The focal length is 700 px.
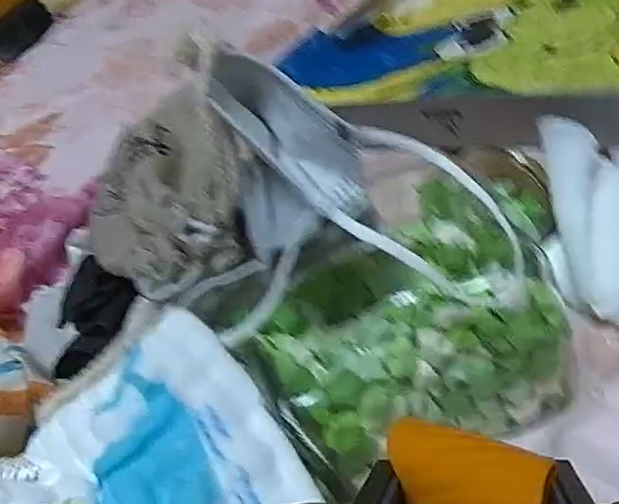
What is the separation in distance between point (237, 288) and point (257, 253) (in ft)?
0.05

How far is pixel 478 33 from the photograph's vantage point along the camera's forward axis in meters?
0.50

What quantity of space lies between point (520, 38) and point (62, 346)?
0.36 meters

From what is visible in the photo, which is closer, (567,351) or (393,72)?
(567,351)

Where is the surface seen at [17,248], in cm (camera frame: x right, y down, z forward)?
(-18.1, -0.5, 40.7)

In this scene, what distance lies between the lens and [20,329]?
0.41m

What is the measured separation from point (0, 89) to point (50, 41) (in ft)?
0.28

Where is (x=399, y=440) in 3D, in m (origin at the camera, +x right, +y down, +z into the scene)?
(0.017, 0.038, 0.137)

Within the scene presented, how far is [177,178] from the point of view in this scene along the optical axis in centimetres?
27.9

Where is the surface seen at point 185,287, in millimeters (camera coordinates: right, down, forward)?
(-46, 12, 259)

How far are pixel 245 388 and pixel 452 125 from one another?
8.71 inches

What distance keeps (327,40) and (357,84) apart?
0.05 metres

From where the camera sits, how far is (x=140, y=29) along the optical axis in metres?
0.61

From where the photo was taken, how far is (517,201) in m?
0.27

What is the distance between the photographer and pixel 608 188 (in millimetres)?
268

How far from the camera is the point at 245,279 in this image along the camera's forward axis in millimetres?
247

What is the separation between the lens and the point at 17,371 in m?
0.28

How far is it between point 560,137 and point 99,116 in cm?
36.1

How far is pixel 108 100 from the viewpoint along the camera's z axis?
530mm
